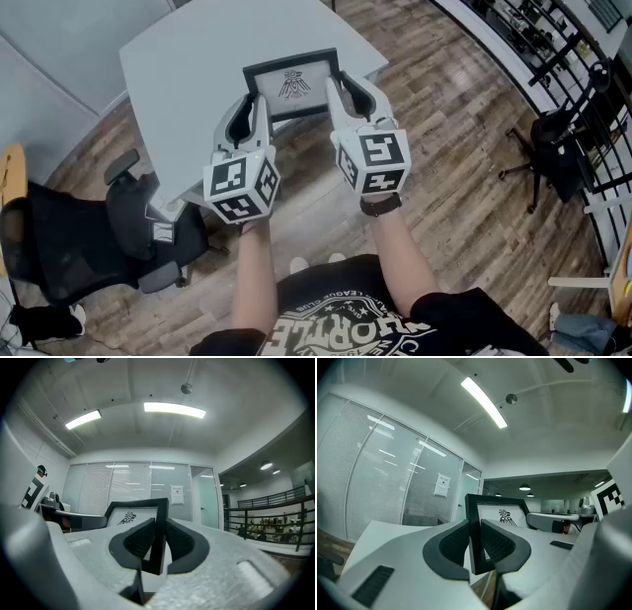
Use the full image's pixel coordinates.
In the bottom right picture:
Does the camera see point (526, 468) at a greater distance than the emblem at (505, 515)? Answer in JSON.
Answer:
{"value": true}
Length of the straight line joining point (518, 491) and the emblem at (505, 515)? [meters] Answer in JSON.
Answer:
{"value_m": 7.40}
Which has the larger distance to the camera, point (546, 507) or point (462, 471)? Answer in JSON.
Answer:
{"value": "point (546, 507)"}
Is it the case that point (450, 416) lies farther from the camera than point (518, 491)? Answer in JSON.
Answer:
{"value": false}
Checking: how far is point (527, 474) from my camera right now? [meters] Answer in JSON.
Answer:
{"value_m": 2.08}
distance from camera to point (469, 446)? [meters] Answer in JSON.
Answer:
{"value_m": 2.50}
